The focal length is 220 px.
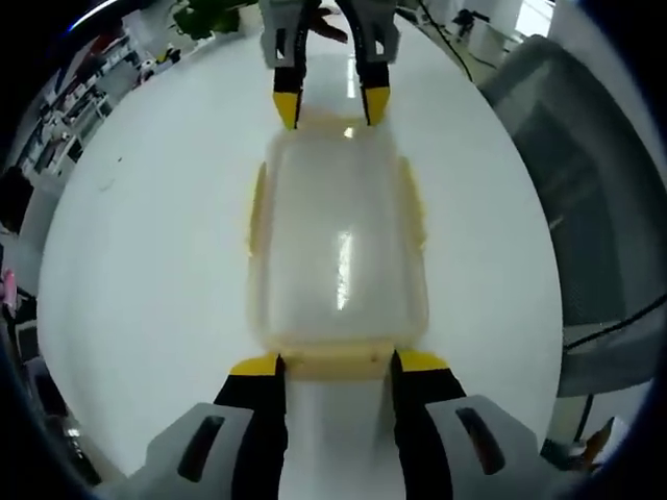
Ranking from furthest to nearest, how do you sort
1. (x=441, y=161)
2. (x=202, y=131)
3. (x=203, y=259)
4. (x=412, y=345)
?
(x=202, y=131)
(x=441, y=161)
(x=203, y=259)
(x=412, y=345)

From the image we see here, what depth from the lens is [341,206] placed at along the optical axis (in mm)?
156

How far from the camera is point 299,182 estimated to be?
164 mm

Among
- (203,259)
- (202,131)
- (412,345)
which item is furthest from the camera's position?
(202,131)

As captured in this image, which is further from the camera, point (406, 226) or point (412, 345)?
point (406, 226)

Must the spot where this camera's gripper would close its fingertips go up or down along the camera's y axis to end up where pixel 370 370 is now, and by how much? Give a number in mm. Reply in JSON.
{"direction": "down", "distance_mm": 22}

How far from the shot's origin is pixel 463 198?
0.516 ft

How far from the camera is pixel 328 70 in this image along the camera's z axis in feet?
0.767

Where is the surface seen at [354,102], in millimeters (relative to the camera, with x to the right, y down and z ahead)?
(17, -161, 201)

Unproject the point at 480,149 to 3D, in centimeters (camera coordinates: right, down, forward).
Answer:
(14.7, -10.5, 17.7)

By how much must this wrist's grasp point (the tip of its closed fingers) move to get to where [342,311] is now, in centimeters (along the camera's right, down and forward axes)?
(0.5, -1.3, 0.8)

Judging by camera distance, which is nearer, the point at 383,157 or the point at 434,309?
the point at 434,309

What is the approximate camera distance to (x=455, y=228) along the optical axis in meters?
0.149

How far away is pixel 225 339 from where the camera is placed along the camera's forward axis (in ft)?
0.420

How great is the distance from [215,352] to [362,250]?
4.93 inches

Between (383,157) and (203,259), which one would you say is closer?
(203,259)

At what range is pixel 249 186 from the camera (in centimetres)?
16.6

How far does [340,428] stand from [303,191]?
169 mm

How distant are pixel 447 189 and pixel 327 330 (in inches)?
5.55

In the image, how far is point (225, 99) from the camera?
22.4 centimetres

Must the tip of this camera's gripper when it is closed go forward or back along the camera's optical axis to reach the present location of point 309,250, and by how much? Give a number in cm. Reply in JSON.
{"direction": "forward", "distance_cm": 2.2}

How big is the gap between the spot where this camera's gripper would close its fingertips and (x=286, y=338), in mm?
31

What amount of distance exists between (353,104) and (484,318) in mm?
233

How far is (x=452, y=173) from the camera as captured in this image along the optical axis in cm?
16.6

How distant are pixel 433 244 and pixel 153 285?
0.230m

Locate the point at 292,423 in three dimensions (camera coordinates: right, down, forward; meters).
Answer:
(-0.030, 0.111, 0.109)

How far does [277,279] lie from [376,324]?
0.227 ft
